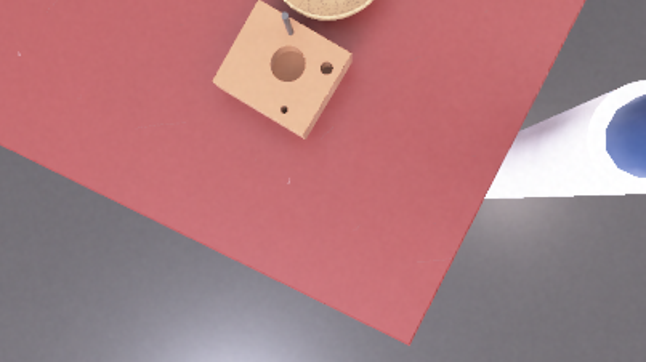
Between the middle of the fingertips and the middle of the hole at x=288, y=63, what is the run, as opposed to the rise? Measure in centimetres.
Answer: 17 cm
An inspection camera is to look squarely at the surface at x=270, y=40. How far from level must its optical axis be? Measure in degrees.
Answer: 89 deg
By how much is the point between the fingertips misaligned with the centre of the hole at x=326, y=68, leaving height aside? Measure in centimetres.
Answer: 16 cm
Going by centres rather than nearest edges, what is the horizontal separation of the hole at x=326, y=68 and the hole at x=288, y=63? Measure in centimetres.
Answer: 3 cm
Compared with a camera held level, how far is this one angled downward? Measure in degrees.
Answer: 86 deg
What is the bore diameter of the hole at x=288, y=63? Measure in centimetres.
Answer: 3 cm
